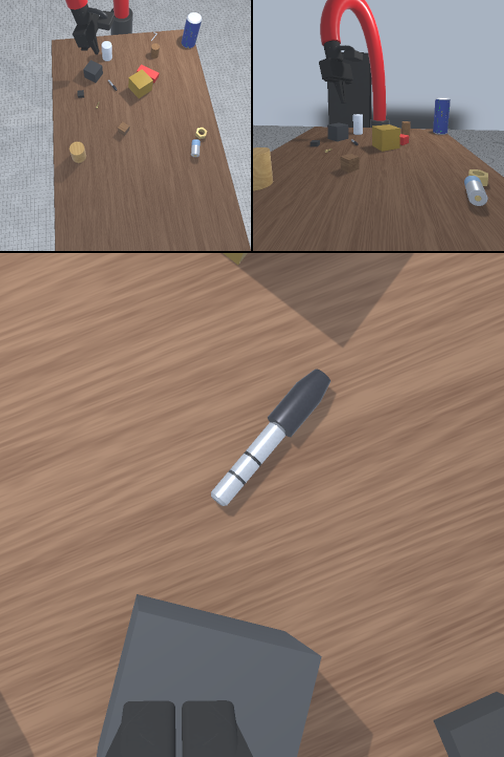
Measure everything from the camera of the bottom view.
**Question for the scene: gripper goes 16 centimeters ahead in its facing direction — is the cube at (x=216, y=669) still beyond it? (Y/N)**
N.

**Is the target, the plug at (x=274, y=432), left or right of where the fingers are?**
Right.

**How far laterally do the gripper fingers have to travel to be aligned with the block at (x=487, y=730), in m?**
0.093 meters to the right.

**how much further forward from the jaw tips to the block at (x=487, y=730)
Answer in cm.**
9.9 centimeters.

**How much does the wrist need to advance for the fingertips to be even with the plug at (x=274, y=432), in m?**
0.124 meters.

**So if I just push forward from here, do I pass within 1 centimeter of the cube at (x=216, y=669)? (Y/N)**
N.

